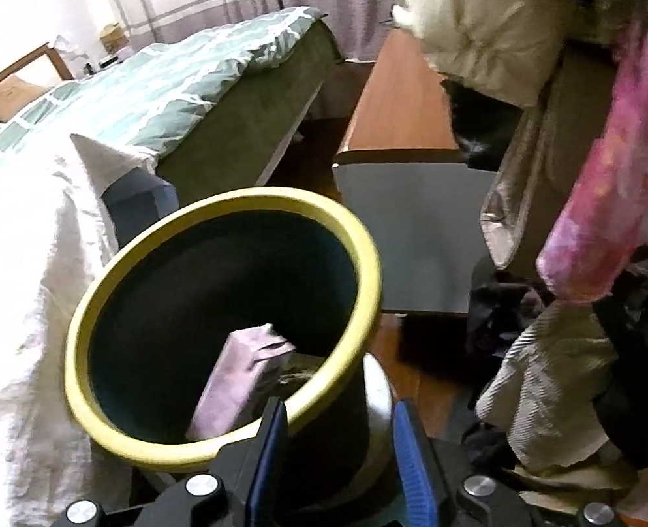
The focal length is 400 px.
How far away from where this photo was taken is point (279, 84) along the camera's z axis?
139.4 cm

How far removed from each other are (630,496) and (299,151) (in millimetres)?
1845

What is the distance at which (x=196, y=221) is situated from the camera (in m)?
0.336

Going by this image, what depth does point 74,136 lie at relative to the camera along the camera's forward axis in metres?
0.437

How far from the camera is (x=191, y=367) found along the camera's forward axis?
0.351 meters

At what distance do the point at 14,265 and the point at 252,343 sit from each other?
220 mm

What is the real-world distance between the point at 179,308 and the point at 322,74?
174.6cm

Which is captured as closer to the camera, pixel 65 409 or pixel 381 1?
pixel 65 409

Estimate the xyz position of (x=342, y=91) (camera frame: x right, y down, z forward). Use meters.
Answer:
(0.100, -1.028, 2.231)

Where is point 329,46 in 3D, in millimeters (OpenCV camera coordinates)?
(22, -1152, 1897)

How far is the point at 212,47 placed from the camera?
1.530 metres

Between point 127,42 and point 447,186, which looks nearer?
point 447,186

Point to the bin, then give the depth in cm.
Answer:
(81,354), 24.6 cm

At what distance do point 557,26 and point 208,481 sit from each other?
24.1 centimetres

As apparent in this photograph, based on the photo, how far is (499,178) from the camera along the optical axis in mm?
277

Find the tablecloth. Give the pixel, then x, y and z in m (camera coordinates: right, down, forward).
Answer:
[15, 309], at (-0.218, 0.024, 0.220)

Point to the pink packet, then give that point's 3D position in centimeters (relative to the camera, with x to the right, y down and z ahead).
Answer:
(238,379), at (-6.7, 8.9, 29.6)

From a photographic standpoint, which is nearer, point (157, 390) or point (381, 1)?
point (157, 390)

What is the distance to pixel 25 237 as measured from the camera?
293 mm

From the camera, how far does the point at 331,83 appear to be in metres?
2.183
